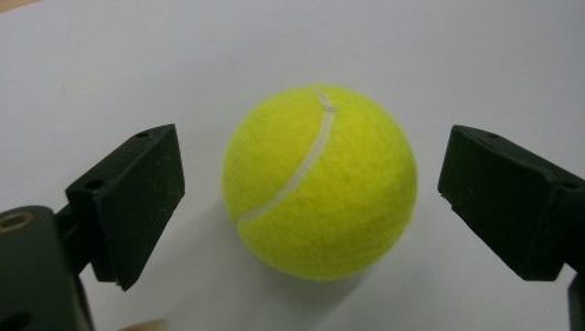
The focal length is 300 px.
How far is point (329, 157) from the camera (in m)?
0.077
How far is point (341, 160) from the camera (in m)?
0.077
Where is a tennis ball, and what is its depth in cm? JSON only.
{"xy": [319, 179], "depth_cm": 7.7}
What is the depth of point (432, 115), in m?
0.165
